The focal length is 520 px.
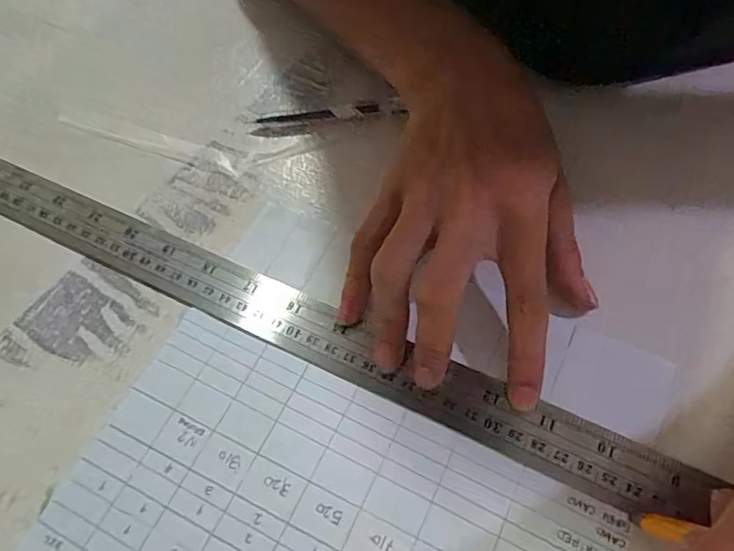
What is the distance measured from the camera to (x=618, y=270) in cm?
24.8

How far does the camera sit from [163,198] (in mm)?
301

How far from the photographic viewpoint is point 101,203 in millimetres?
301

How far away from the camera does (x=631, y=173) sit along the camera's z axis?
0.886 ft

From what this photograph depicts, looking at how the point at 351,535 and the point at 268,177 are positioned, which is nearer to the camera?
the point at 351,535

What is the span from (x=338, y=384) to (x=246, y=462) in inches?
1.96

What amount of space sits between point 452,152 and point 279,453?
0.15 meters

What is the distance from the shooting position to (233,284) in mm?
269

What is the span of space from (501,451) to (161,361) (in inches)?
6.28

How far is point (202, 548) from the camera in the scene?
21.6 centimetres

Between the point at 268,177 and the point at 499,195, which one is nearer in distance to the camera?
the point at 499,195

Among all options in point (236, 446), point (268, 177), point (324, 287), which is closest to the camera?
point (236, 446)

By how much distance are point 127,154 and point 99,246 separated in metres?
0.07

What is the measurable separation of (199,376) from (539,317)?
15.6cm

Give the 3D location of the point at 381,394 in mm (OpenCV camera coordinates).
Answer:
(7, 53, 235)

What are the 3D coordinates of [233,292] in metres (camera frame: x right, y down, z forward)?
(-0.065, 0.008, 0.267)

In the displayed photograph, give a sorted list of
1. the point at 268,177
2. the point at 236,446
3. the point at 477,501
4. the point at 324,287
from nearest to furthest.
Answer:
1. the point at 477,501
2. the point at 236,446
3. the point at 324,287
4. the point at 268,177

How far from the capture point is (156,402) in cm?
24.6

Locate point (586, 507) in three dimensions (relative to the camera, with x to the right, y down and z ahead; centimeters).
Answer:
(8.8, 9.2, 20.3)

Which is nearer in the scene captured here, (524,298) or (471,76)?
(524,298)

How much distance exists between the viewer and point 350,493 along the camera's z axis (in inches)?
8.59

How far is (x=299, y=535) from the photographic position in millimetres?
213
